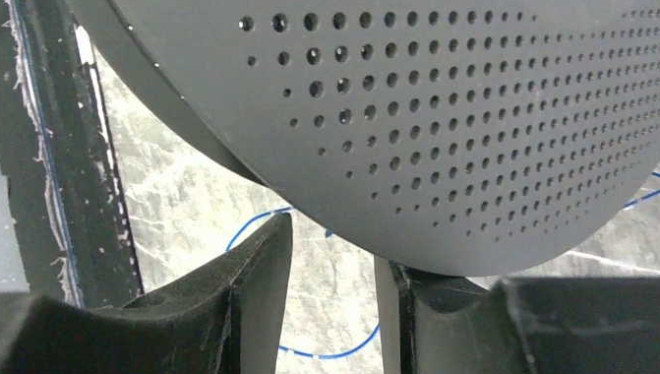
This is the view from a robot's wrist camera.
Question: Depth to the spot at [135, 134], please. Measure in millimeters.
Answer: About 335 mm.

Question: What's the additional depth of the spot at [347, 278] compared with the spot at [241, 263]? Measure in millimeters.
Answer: About 197 mm.

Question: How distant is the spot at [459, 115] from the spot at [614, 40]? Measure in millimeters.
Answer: About 50 mm.

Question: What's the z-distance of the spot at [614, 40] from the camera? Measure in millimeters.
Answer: About 94 mm.

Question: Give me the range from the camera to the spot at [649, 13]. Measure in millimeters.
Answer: About 101 mm.

